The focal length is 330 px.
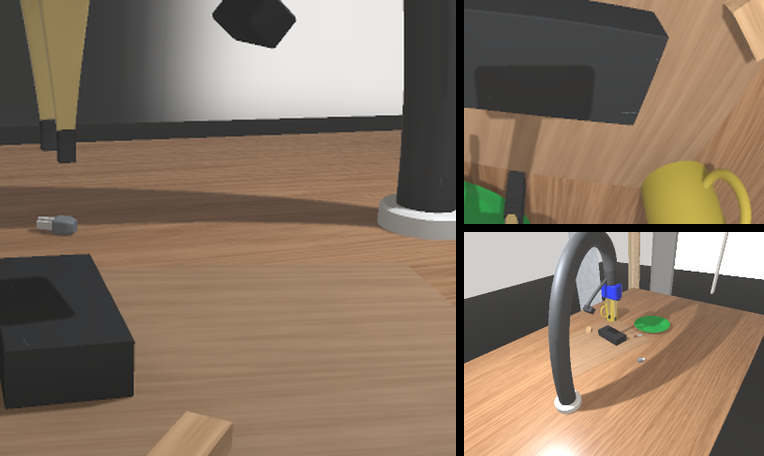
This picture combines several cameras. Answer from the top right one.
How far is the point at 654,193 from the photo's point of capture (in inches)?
12.28

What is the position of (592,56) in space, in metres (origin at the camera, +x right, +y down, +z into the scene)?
(-0.012, -0.031, 0.184)

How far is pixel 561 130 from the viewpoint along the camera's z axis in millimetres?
270

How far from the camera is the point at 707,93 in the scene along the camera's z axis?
0.871 feet

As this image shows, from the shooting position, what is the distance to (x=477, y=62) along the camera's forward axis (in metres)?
0.174

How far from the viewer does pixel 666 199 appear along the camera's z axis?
0.976ft

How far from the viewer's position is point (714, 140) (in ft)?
1.018

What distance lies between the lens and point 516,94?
19.4cm

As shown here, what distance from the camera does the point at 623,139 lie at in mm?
287

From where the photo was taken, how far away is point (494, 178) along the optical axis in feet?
0.996
